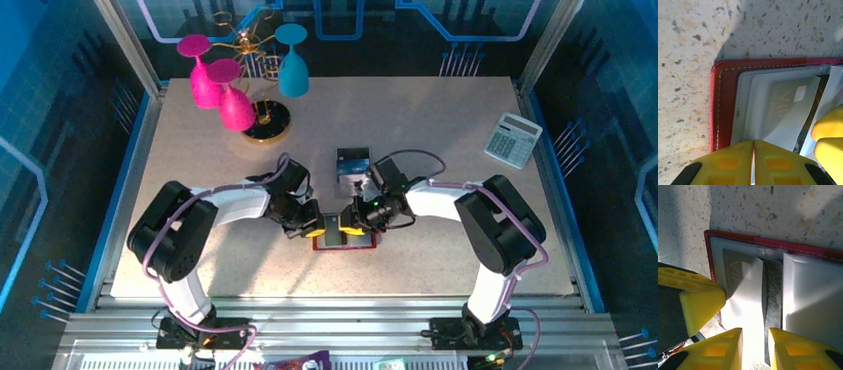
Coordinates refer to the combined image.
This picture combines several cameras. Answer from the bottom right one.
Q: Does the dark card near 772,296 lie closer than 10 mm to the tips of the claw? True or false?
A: False.
